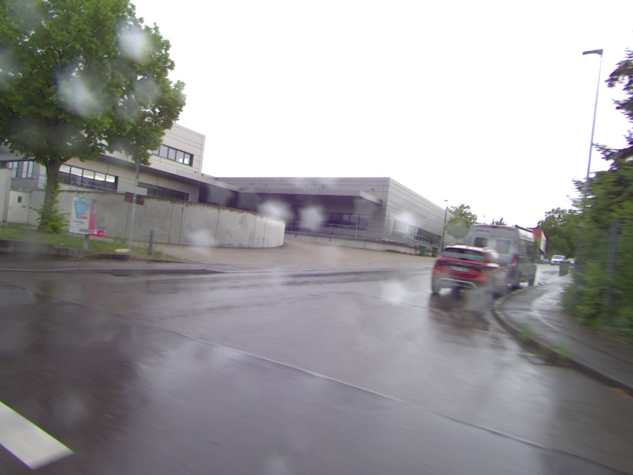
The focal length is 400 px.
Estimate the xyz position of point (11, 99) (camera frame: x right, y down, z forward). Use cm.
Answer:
(-851, -371, 1083)

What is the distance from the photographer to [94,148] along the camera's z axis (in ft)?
46.4

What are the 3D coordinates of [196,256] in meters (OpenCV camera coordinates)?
(-5.01, 0.77, 16.33)

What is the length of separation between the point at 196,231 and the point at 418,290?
13.4m

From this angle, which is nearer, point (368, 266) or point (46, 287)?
point (46, 287)

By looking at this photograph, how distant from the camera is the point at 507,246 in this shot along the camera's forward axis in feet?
53.8

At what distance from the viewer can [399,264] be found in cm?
2689

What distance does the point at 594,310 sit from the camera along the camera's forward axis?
8.63 meters

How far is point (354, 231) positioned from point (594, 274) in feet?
109

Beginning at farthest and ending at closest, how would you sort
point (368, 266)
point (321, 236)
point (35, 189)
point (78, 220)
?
point (321, 236) > point (35, 189) > point (368, 266) > point (78, 220)

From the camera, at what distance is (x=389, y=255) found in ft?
111

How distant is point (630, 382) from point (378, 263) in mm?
19627

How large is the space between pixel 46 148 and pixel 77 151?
1.13m

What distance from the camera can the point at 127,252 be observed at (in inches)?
478

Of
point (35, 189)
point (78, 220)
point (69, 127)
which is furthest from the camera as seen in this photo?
point (35, 189)

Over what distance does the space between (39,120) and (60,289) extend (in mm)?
7698

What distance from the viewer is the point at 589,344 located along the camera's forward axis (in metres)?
7.25

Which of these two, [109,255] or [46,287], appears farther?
[109,255]

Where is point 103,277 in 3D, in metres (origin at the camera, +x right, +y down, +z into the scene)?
(-5.12, 0.93, 9.29)

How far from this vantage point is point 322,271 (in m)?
16.2

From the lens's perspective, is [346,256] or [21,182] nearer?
[346,256]

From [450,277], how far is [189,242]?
1462cm

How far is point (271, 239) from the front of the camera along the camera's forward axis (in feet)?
83.2
